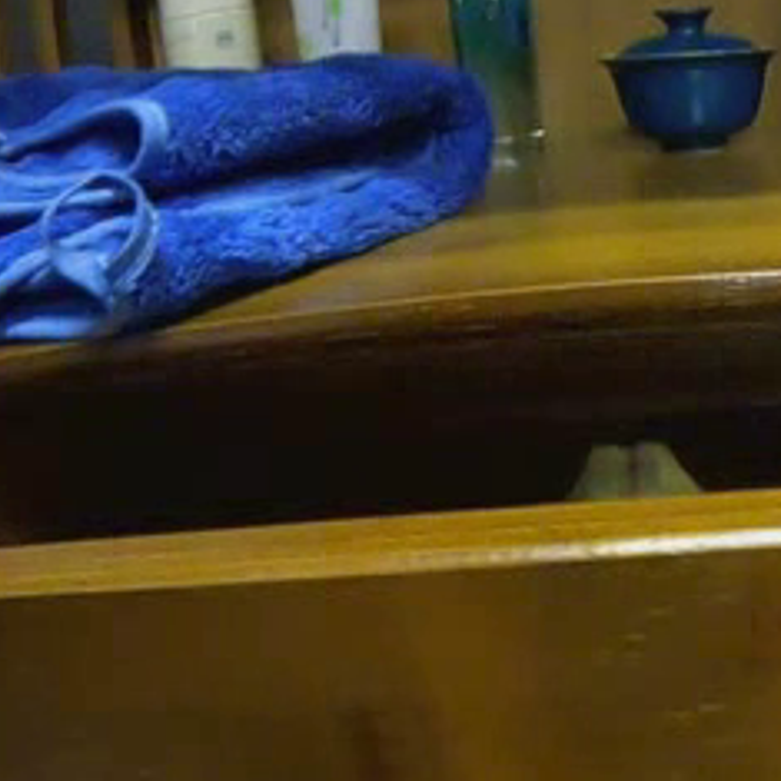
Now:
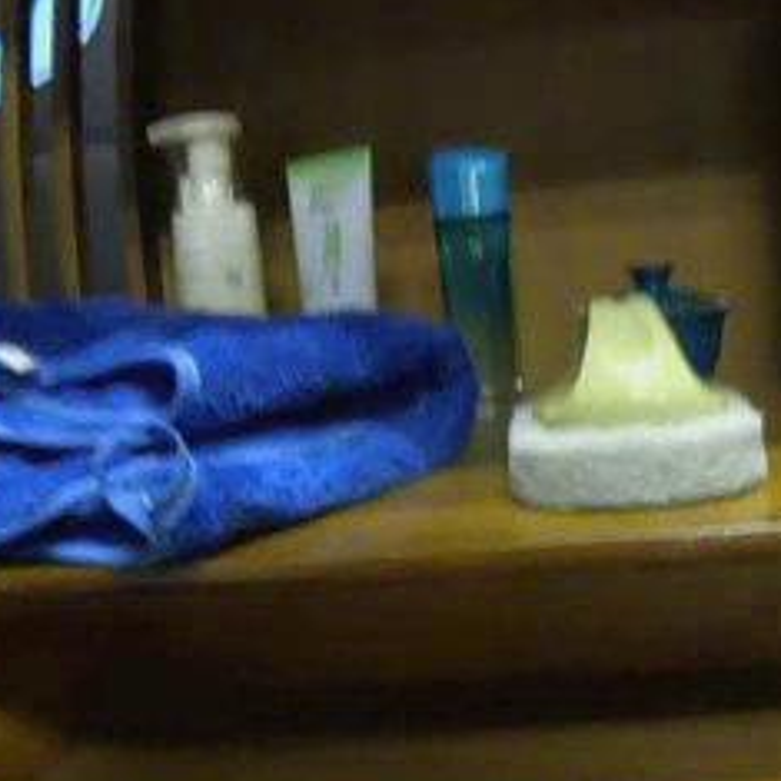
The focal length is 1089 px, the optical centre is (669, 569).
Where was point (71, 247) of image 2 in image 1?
[50, 39]
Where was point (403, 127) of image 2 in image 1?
out of view
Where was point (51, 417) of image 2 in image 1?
[7, 186]
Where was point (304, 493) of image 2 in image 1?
[291, 244]
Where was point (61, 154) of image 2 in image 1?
out of view
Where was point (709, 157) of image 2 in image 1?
out of view
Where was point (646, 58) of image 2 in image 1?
out of view
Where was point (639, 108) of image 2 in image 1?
out of view
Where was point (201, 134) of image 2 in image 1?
out of view
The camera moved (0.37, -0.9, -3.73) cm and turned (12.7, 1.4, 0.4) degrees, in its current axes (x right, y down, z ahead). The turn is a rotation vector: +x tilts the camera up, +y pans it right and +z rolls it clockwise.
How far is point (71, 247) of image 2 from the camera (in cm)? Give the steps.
In image 1: (50, 39)
Lens distortion: too large to triangulate
Depth by eye: about 45.6 cm
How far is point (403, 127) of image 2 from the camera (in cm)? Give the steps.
In image 1: out of view, so can't triangulate
Depth by eye: about 54.7 cm
